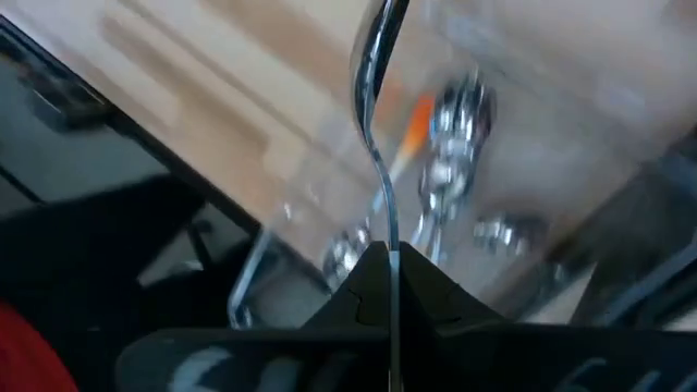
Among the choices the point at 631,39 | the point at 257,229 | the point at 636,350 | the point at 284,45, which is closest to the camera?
the point at 636,350

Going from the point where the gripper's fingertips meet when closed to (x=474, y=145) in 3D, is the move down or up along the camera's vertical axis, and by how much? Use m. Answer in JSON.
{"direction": "up", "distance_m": 0.055}

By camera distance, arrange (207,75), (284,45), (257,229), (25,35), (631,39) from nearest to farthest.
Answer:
1. (631,39)
2. (284,45)
3. (207,75)
4. (257,229)
5. (25,35)

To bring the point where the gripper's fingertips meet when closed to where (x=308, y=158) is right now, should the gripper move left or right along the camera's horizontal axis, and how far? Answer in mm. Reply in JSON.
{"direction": "left", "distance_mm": 49}

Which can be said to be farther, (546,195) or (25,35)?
(25,35)

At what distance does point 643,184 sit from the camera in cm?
21.6

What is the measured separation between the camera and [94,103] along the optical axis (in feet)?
1.150

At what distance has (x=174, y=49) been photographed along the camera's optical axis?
0.317m

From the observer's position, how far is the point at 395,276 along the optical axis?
8.4cm

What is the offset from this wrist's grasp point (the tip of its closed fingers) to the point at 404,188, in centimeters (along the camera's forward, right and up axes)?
(16.3, 2.8, 2.6)

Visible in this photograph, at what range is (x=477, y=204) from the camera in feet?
0.812

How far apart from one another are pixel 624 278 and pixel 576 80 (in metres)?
0.132

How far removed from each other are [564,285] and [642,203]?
0.072m

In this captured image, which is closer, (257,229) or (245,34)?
(245,34)

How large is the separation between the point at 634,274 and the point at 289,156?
0.870ft

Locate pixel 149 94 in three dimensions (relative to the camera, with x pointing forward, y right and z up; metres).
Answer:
(0.345, -0.202, 0.104)

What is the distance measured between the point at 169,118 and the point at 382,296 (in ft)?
1.138

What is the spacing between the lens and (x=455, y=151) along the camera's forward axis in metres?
0.243

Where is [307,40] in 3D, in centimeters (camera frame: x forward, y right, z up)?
(26.9, -3.6, 12.1)

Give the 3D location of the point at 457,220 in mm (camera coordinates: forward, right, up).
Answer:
(256, 75, -16)

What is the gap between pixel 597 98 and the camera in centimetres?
21.2

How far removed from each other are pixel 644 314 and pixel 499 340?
9.93 inches

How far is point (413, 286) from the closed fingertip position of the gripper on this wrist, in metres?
0.035

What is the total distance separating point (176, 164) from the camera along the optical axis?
14.22 inches

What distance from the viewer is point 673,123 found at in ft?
0.664

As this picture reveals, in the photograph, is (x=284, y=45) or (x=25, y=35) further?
(x=25, y=35)

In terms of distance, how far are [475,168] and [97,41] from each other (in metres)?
0.384
